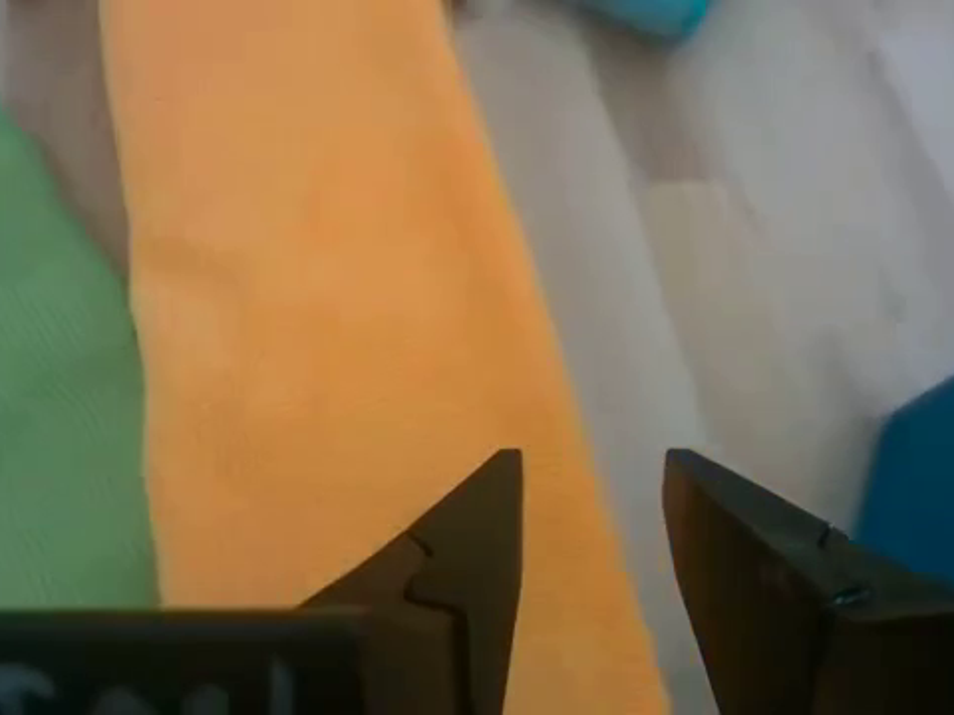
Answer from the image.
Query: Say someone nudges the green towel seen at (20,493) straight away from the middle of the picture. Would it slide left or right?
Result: Left.
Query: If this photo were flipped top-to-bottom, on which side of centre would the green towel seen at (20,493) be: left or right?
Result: Left.
